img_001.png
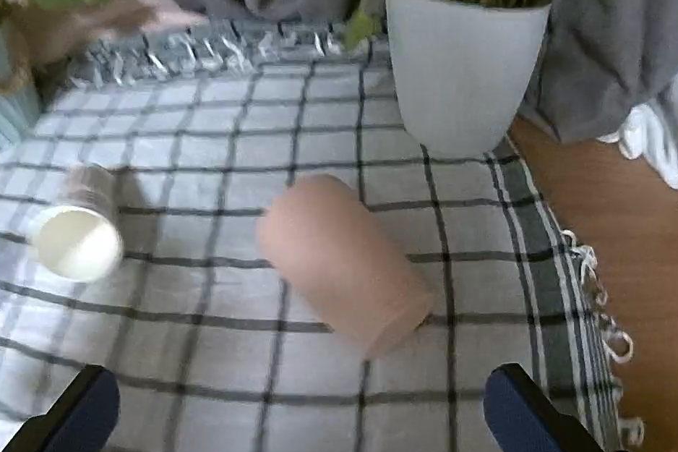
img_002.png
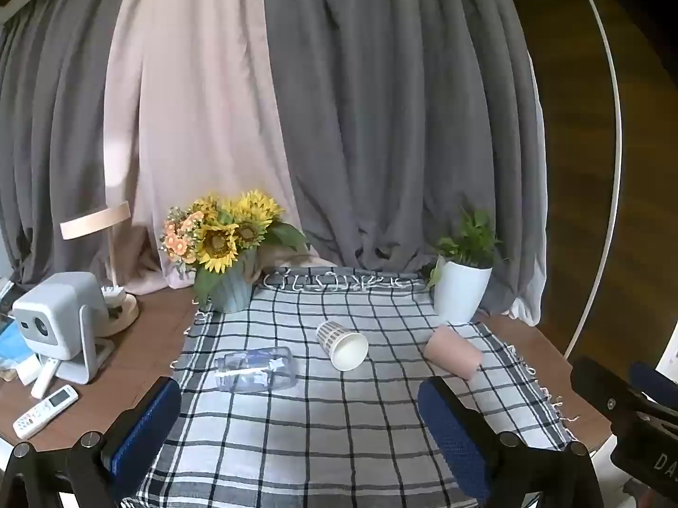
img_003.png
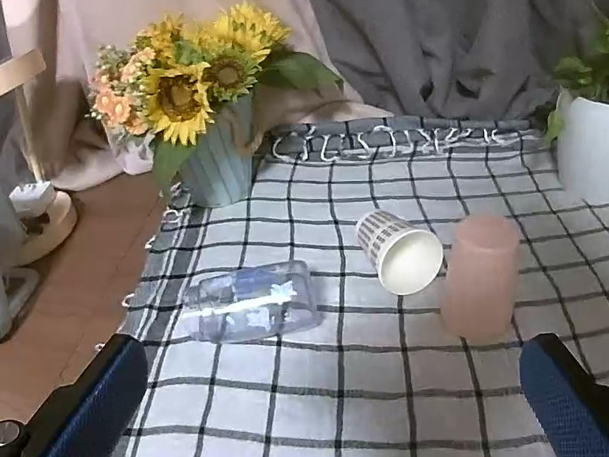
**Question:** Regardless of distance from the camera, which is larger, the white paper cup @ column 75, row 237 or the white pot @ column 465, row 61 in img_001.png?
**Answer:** white pot

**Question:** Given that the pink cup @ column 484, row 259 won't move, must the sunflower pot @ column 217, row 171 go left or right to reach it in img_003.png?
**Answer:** right

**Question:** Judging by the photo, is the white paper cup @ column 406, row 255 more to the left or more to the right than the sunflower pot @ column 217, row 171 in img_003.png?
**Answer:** right

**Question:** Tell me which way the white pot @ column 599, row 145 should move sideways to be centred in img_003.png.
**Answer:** left

